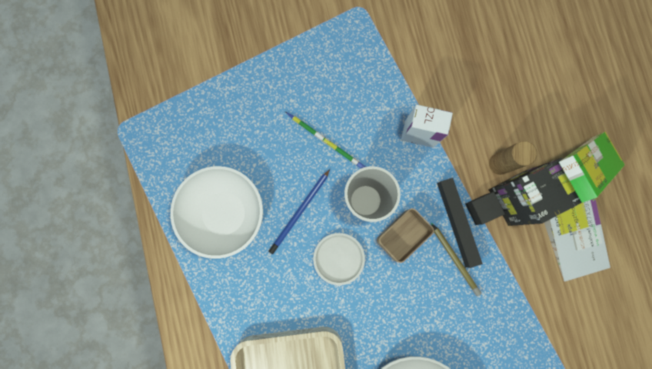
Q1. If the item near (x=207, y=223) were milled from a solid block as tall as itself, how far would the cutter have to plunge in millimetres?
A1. About 42 millimeters

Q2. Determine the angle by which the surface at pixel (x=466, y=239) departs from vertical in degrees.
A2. About 90°

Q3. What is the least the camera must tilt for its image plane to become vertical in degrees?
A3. About 84°

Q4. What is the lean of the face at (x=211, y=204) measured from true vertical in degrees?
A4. About 90°

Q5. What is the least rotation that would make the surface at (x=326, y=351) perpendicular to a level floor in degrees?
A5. About 90°

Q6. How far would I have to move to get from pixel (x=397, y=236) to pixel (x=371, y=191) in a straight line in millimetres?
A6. About 72 millimeters

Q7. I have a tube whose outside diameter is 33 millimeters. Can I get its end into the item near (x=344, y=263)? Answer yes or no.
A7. Yes

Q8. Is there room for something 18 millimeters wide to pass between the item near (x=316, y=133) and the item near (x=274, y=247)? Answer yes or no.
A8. Yes

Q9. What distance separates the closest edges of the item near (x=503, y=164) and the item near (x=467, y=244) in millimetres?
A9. About 62 millimeters

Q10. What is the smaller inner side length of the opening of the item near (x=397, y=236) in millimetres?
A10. About 42 millimeters

